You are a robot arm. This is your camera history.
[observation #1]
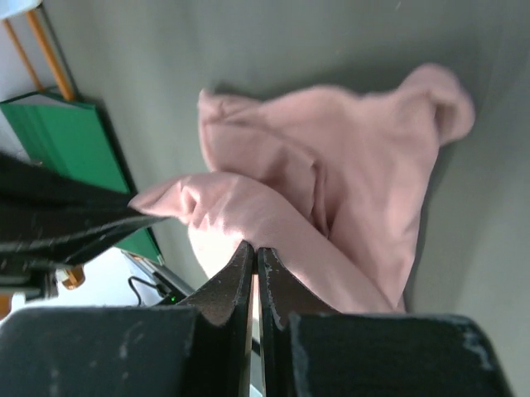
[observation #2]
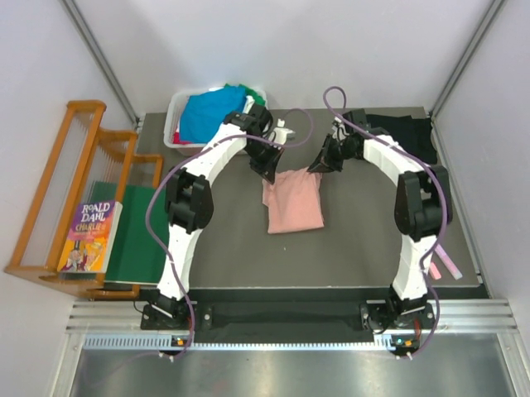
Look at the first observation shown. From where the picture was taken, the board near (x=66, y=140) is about 541 mm away.
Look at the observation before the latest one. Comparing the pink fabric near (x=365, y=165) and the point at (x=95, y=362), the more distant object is the pink fabric near (x=365, y=165).
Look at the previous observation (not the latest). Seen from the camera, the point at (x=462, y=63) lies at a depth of 142 mm.
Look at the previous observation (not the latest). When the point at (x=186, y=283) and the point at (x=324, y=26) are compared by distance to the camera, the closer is the point at (x=324, y=26).
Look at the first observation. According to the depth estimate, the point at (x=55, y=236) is 171 mm from the camera.
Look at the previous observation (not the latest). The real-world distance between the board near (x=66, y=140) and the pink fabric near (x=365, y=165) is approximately 536 mm.
